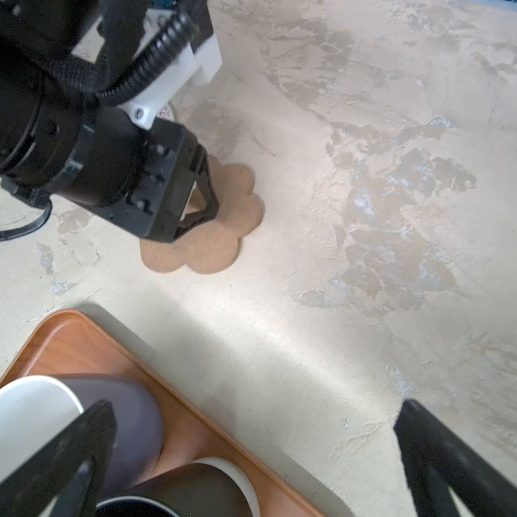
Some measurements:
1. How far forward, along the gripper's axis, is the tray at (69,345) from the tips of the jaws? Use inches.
5.5 inches
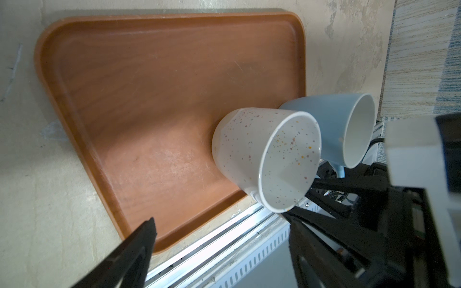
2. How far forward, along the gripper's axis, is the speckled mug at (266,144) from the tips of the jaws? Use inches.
2.1 inches
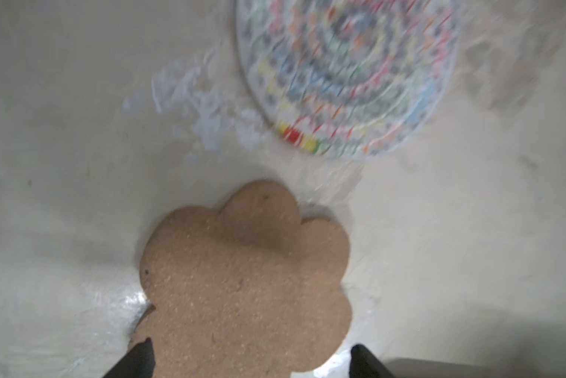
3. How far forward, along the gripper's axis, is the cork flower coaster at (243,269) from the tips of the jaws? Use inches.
1.6 inches
